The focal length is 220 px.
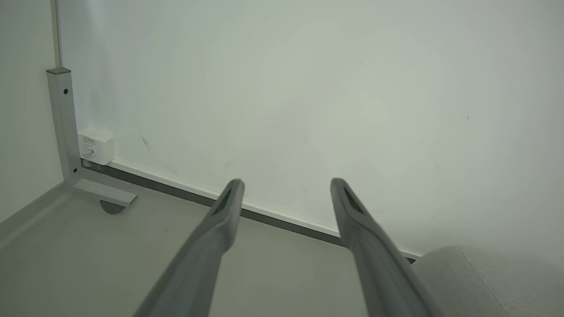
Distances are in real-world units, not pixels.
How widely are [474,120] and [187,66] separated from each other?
807mm

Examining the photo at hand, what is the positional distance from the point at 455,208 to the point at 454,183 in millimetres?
117

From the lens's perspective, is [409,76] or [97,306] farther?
[409,76]

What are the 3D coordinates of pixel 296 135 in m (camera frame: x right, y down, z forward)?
(0.043, -0.098, 0.636)

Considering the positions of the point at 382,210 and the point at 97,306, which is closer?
the point at 97,306

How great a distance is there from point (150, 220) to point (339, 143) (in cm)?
62.3

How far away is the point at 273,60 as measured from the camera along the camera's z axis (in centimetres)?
54.2

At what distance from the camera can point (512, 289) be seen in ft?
1.37

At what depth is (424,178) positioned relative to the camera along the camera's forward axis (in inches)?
27.06

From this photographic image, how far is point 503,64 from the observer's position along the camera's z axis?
51.4cm

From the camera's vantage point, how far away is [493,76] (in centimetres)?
53.1

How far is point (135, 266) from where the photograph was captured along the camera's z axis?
53.1cm

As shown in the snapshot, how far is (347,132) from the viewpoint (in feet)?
2.05

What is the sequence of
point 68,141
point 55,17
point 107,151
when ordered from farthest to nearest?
1. point 107,151
2. point 68,141
3. point 55,17

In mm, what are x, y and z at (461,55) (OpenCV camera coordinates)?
(449, -282, 513)

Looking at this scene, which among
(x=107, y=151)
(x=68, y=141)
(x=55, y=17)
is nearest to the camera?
(x=55, y=17)

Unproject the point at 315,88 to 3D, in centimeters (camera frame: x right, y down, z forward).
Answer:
(8.9, -21.4, 57.0)

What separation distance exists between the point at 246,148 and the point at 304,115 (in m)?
0.20

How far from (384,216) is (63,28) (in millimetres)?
1121

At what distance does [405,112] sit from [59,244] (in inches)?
37.91

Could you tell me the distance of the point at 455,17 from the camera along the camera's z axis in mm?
475

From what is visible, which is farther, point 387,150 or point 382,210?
point 382,210

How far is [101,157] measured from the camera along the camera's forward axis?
2.130 ft
